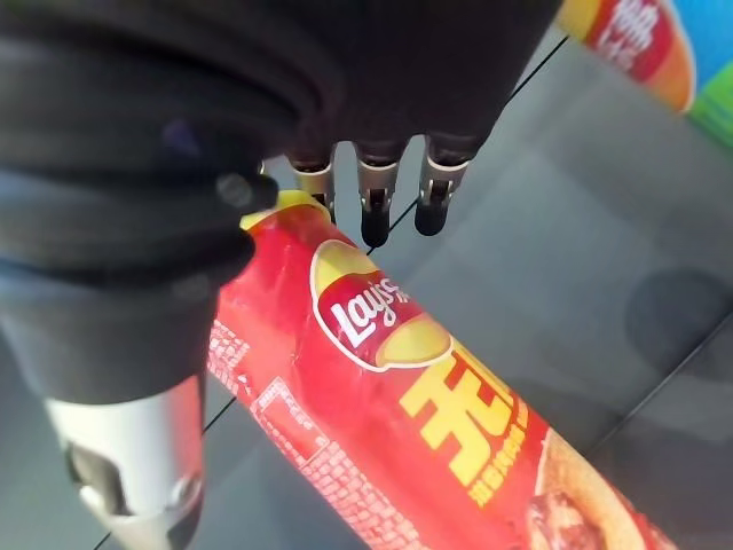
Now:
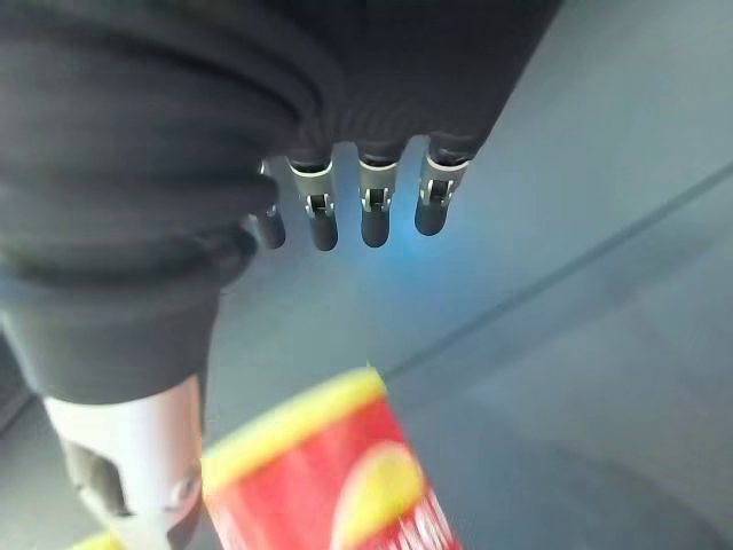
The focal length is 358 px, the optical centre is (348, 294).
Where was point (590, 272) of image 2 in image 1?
hidden
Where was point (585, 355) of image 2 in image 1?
[437, 292]
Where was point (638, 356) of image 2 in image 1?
[477, 279]
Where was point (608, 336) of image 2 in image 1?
[449, 268]
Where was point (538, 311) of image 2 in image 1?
[388, 264]
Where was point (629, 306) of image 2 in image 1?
[458, 237]
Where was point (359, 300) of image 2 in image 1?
hidden
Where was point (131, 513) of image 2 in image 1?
on the gripper
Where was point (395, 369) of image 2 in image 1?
hidden
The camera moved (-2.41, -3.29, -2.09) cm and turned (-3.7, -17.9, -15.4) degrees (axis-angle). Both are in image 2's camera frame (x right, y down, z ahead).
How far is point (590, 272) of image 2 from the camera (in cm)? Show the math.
In image 1: hidden, so can't triangulate
Depth ≈ 26.3 cm
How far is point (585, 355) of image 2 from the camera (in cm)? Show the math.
In image 1: (437, 292)
Lens distortion: small
Corrected for the turn = (437, 292) rotated by (3.7, 17.9, 15.4) degrees = (569, 311)
Parallax in y = 311 - 355 = -44 px
Pixels from centre = 311 - 294 = 17 px
Depth = (focal length * move down - pixels from centre * move ahead) / parallax = (358 * (-3.29) - 17 * (-2.09)) / (-44) = (-1177.82 - (-35.53)) / (-44) = -1142.29 / (-44) = 26.0 cm
